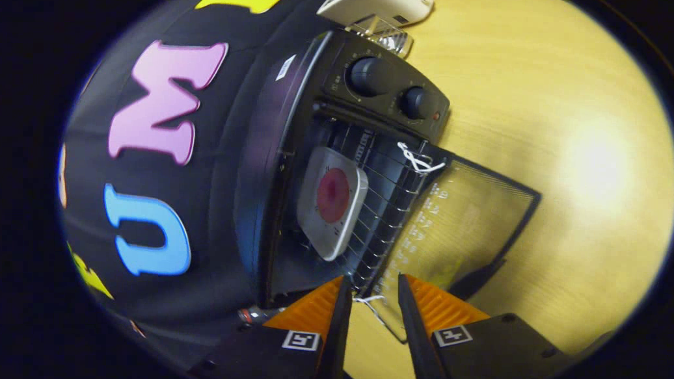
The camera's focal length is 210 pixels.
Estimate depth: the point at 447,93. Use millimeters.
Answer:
Estimated at 227 mm.
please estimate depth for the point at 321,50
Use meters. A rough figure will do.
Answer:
Close to 0.12 m.
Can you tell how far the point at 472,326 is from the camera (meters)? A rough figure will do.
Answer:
It's about 0.05 m away.
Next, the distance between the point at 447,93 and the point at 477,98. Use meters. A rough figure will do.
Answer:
Best guess: 0.05 m.
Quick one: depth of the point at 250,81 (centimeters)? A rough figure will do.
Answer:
Looks like 44 cm.
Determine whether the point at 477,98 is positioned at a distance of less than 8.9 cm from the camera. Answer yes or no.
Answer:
no
